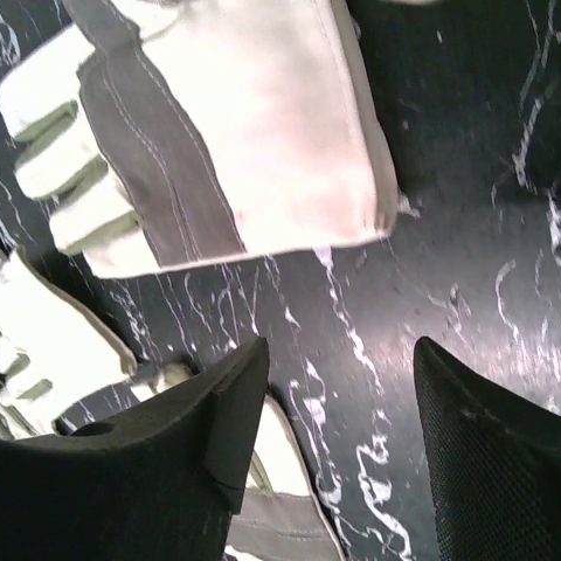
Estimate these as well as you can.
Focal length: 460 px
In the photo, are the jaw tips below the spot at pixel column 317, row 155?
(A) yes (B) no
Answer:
A
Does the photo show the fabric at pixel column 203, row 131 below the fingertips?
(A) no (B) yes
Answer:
A
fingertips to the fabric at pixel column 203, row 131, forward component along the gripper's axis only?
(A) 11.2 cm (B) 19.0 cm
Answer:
A
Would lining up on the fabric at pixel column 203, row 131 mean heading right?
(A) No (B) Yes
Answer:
A
